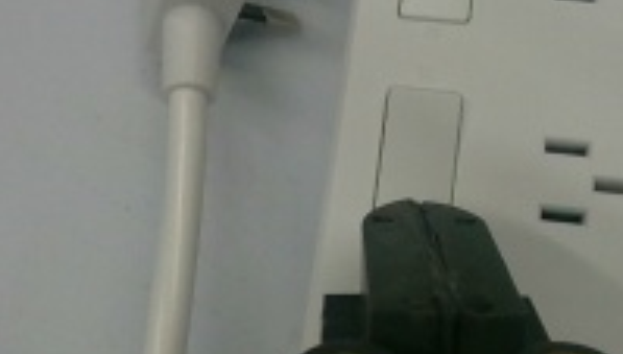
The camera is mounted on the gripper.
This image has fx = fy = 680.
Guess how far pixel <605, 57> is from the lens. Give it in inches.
Around 4.8 inches.
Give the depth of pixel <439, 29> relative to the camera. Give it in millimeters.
127 millimeters, roughly.
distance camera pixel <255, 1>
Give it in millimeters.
Maybe 163 millimeters.
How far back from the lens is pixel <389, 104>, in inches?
About 4.9 inches from the camera.
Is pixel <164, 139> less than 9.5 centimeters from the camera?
no
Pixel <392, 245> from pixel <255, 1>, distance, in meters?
The distance is about 0.092 meters.
